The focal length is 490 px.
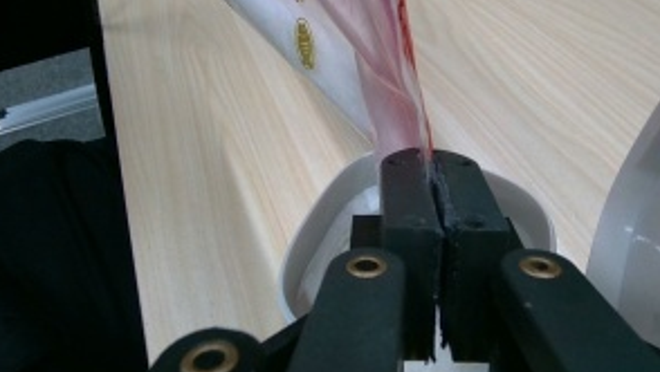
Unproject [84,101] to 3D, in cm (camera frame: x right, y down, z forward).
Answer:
(-63.3, -22.1, 132.6)

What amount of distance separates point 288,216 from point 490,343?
0.211 metres

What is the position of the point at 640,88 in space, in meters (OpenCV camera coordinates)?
(0.212, -0.066, 0.308)

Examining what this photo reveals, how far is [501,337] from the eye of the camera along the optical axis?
7.5 centimetres

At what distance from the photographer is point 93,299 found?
36.5cm

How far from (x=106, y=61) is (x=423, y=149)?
36.4 centimetres

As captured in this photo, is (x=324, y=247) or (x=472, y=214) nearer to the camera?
(x=472, y=214)

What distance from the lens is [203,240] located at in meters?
0.281

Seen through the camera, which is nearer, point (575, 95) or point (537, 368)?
point (537, 368)

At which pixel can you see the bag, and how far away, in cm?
[358, 25], 13.0 cm

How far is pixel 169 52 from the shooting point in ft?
1.311

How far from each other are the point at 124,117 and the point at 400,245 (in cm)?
32.3

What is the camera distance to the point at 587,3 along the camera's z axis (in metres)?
0.374

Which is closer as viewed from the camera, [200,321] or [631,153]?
[631,153]

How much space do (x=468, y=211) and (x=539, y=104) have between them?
26.4 centimetres

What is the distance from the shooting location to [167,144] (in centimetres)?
33.4

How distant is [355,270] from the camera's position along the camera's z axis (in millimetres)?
72

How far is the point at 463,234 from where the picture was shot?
0.076 meters
